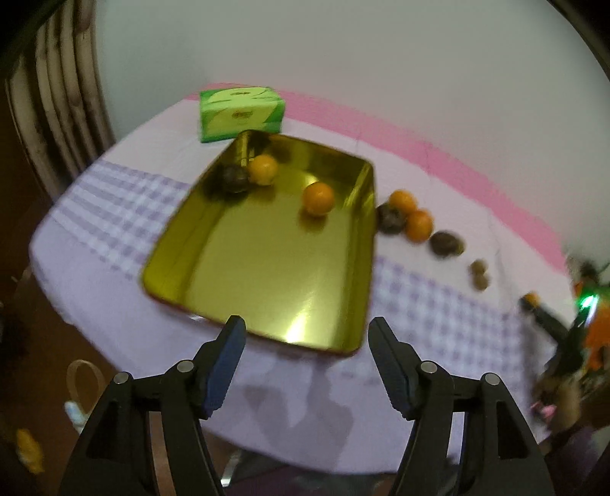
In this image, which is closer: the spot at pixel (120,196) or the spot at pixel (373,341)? spot at pixel (373,341)
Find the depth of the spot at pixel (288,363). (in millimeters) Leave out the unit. 182
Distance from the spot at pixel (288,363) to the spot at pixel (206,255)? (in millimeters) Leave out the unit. 127
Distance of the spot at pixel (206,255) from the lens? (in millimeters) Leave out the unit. 216
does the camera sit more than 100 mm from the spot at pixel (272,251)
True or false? True.
